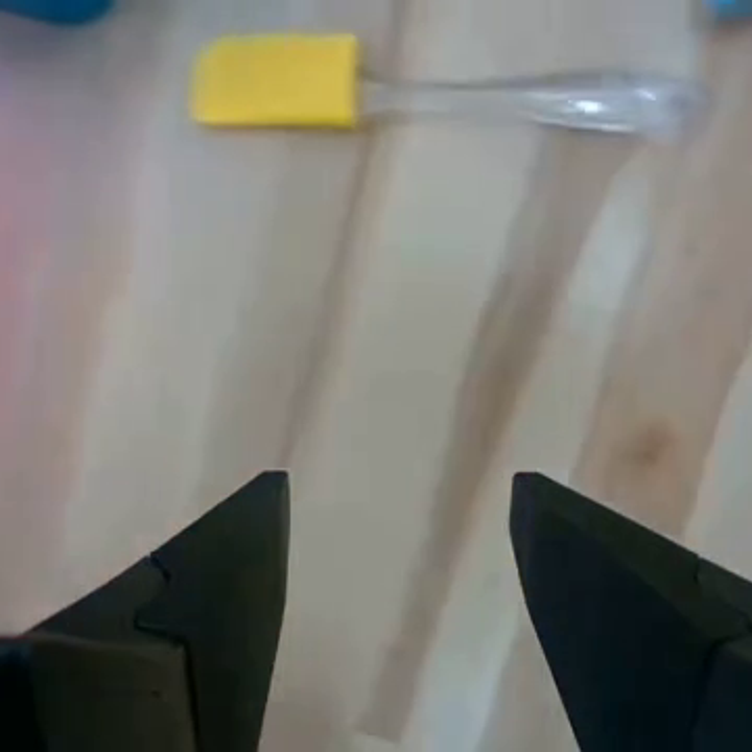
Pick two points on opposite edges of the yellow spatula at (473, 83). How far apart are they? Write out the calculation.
Real size ≈ 17.1 cm
Edges: (195, 78), (699, 88)
Size in the image = √((699 - 195)² + (88 - 78)²) = 504 px
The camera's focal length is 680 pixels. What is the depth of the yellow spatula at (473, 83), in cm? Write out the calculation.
Distance = focal length × real size / size in the image = 680 × 17.1 / 504 = 23.1 cm
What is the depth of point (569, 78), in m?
0.226
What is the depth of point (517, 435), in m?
0.241
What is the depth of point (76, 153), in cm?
25.8
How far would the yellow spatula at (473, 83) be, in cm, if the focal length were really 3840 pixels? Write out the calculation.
Distance = focal length × real size / size in the image = 3840 × 17.1 / 504 = 130.3 cm
